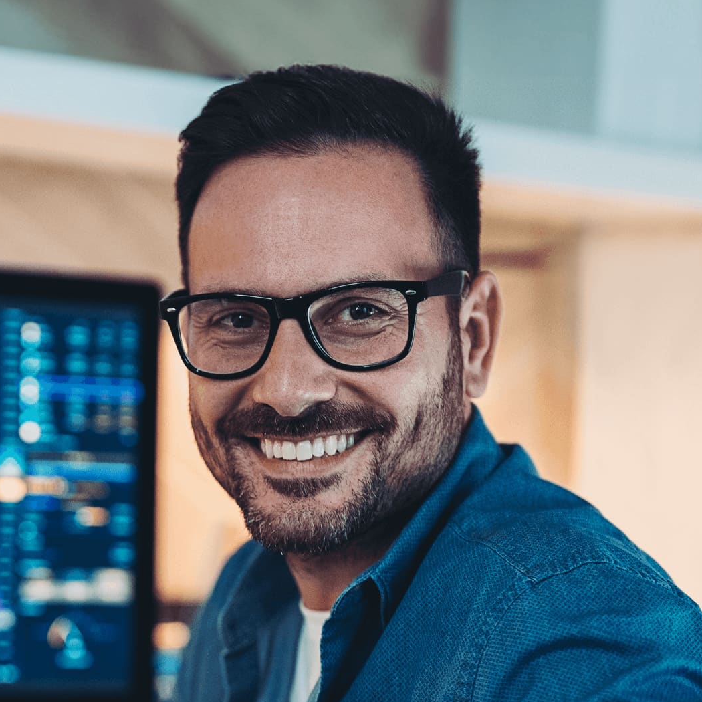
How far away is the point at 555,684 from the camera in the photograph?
0.73m

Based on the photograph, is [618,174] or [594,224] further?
[594,224]

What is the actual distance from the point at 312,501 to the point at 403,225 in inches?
7.4

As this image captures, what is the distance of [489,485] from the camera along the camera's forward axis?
0.94m

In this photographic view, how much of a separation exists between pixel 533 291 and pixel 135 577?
776mm

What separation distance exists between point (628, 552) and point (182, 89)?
0.68 metres

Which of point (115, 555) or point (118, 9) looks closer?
point (115, 555)

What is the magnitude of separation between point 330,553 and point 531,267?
0.99m

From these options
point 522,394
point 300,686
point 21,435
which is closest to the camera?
point 300,686

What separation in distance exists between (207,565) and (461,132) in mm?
828

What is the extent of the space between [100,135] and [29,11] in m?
0.45

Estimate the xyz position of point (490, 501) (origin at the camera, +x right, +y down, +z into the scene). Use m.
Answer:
(0.09, 0.09, 0.92)

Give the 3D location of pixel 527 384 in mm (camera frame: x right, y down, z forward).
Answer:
(231, 44, 1939)

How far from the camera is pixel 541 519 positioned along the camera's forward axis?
0.87 metres

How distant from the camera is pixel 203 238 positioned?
1020 millimetres

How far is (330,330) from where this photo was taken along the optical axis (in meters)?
0.95

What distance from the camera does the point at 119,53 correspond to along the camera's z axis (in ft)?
5.76

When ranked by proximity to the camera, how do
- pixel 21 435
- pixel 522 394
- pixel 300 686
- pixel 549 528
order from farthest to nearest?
pixel 522 394, pixel 21 435, pixel 300 686, pixel 549 528

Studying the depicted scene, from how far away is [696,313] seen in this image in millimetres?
1740

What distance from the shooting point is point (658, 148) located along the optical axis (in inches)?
64.4

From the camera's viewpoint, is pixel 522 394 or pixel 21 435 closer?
pixel 21 435

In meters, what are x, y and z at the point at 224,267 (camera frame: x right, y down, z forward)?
(-0.08, -0.06, 0.98)

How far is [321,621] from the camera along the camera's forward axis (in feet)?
3.45
